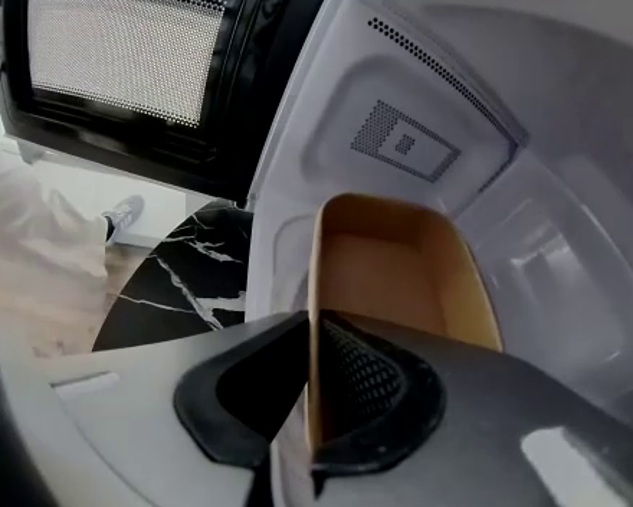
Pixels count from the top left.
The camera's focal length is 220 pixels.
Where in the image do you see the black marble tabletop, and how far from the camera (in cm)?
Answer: (177,274), 17.7 centimeters
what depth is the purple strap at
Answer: no purple strap visible
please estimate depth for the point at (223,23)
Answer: 9.3 centimeters
